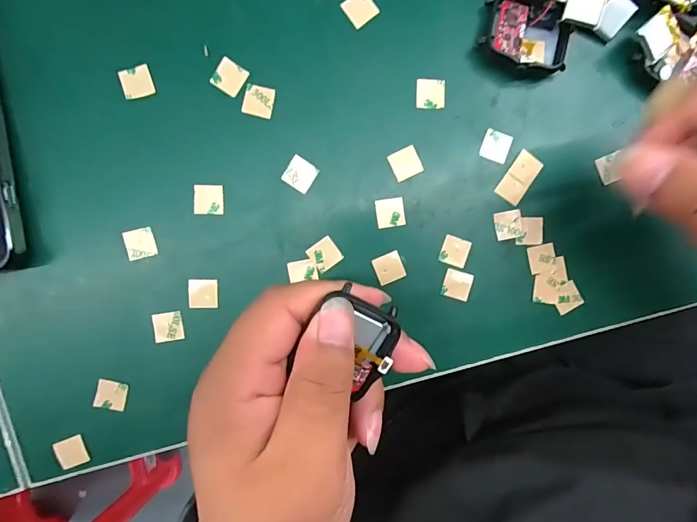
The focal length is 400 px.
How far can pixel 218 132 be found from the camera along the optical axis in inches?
8.54

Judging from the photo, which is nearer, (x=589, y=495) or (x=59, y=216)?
(x=589, y=495)

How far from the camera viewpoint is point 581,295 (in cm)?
21.9

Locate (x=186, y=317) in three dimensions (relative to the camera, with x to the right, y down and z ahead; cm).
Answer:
(-8.7, 3.0, 22.2)

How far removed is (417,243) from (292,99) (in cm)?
10.3

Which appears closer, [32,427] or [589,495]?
[589,495]

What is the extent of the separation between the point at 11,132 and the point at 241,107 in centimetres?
11.4

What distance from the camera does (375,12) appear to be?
0.698ft

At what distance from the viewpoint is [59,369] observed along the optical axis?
0.725 feet

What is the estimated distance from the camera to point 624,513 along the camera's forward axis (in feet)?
0.62

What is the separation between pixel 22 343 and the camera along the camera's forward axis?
0.22m

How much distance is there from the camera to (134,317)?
8.71 inches

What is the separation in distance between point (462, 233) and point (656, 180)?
0.09 meters

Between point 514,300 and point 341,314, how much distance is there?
0.12 meters

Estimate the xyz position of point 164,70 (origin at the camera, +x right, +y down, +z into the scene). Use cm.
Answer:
(-9.5, -9.9, 21.4)

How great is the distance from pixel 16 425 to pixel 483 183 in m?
0.29

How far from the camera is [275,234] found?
0.22m

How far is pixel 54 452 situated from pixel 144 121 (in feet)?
0.60

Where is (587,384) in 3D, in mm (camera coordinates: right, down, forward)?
(195, 100, 312)

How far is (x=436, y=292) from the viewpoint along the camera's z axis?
220mm
